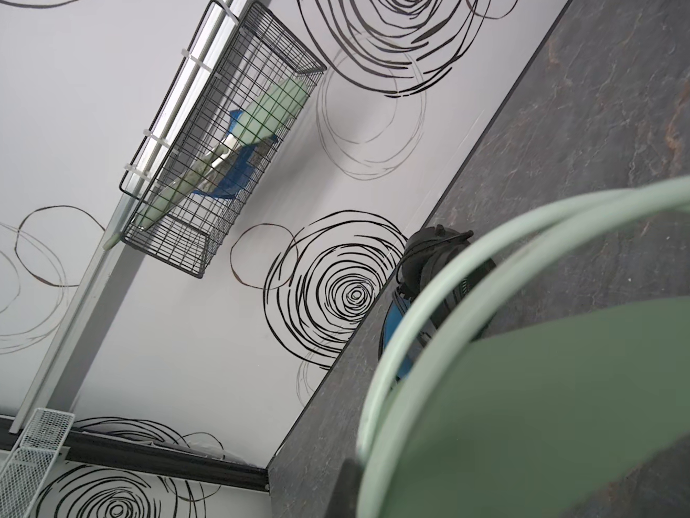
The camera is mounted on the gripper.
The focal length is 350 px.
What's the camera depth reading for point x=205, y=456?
about 74.9cm
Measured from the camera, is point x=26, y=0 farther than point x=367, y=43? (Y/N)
N
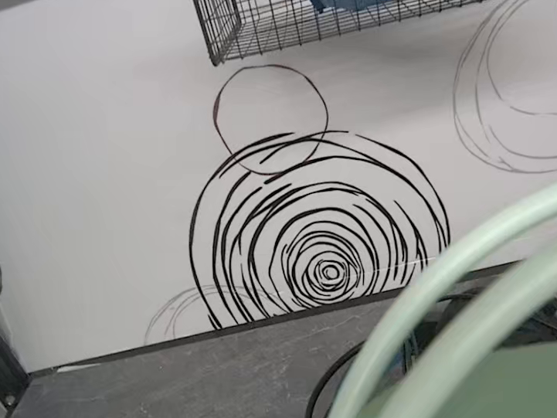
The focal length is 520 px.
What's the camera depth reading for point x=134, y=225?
about 63.2cm
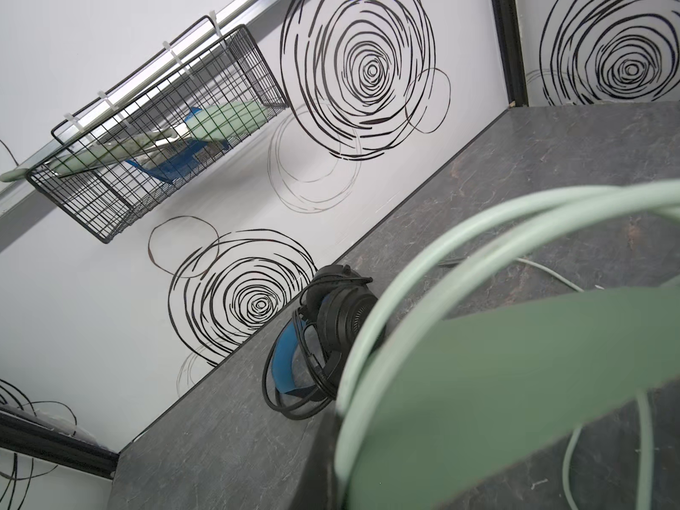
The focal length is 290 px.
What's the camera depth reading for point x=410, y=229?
about 56.3cm
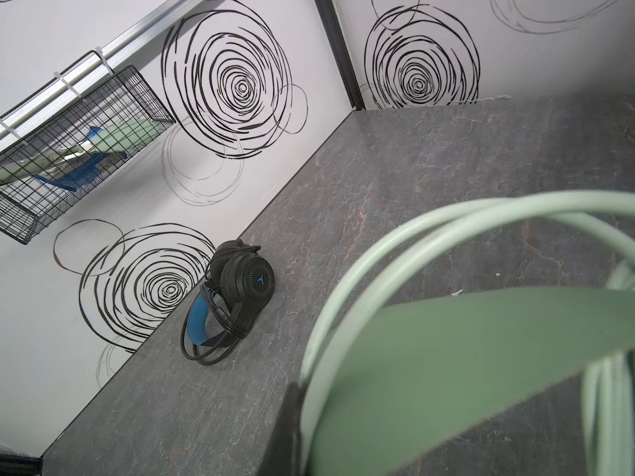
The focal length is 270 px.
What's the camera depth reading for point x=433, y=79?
about 68.2cm
